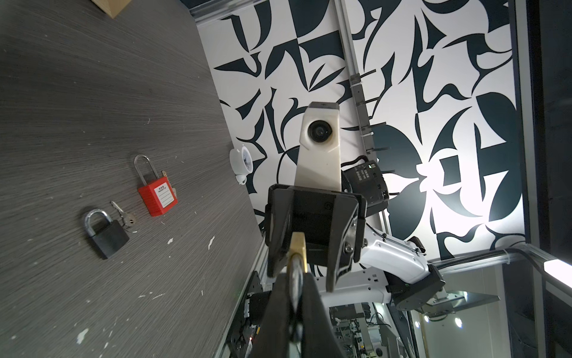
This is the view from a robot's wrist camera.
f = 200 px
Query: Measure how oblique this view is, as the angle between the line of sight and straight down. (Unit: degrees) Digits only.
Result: 80
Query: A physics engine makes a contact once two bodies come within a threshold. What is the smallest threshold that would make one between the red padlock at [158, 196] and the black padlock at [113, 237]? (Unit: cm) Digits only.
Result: 5.4
